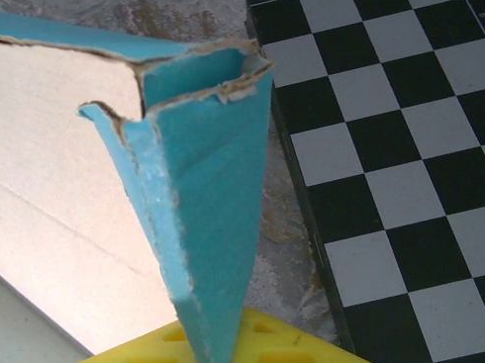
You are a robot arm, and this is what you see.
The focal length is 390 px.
Operator: What's the remaining forward stroke to the thin cardboard located at (74,221)?
a. 1.5 centimeters
b. 2.2 centimeters
c. 3.2 centimeters
d. 4.7 centimeters
Robot: d
Operator: Would you say the checkerboard located at (395,47) is left or right of the gripper?
a. left
b. right
Robot: b
Operator: Tell me the sideways offset of the thin cardboard located at (74,221) relative to the end effector.
a. right by 4.9 centimeters
b. left by 4.9 centimeters
Robot: b
Operator: What is the depth gap between the gripper fingertips and the checkerboard located at (395,47), along the approach direction only?
a. 23.2 centimeters
b. 48.1 centimeters
Robot: a
Operator: Estimate the vertical offset, in the gripper frame, from the end-effector axis to the checkerboard located at (395,47).
a. up by 4.3 centimeters
b. down by 4.3 centimeters
Robot: a
